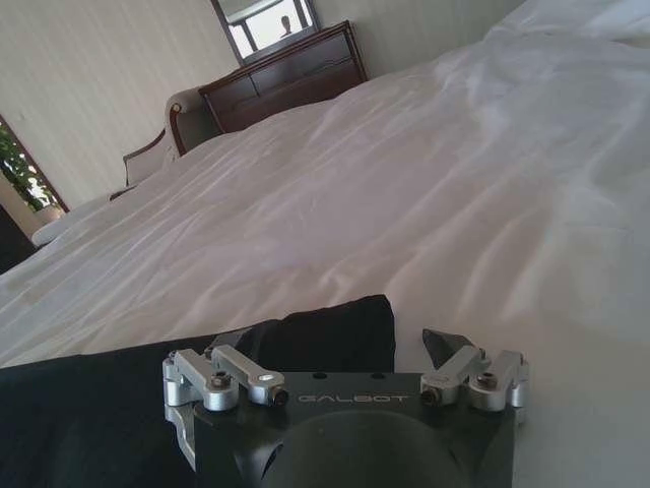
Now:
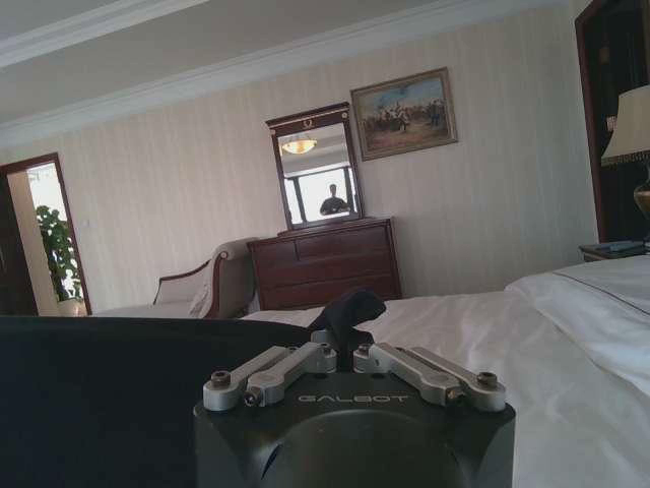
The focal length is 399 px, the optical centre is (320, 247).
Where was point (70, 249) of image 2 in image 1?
[22, 155]
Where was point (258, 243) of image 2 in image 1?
[211, 87]
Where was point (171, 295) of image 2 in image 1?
[140, 171]
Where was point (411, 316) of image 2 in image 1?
[379, 82]
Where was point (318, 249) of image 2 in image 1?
[277, 77]
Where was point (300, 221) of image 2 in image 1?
[251, 53]
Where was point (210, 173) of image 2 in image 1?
[133, 19]
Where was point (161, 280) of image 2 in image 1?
[126, 158]
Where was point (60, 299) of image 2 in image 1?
[36, 209]
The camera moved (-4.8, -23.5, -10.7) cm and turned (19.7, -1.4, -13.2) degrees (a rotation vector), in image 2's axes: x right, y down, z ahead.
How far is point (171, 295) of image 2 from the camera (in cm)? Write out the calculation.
Same point in image 1: (140, 171)
Lens distortion: small
Without the rotation = (140, 171) rotated by (-19.7, 1.4, 13.2) degrees = (161, 271)
Parallax in y = 271 - 295 = -24 px
Pixels from centre = 271 - 247 = 24 px
Depth = (focal length * move down - pixels from centre * move ahead) / parallax = (399 * (-23.5) - 24 * (-10.7)) / (-24) = (-9376.5 - (-256.8)) / (-24) = -9119.7 / (-24) = 380.0 cm
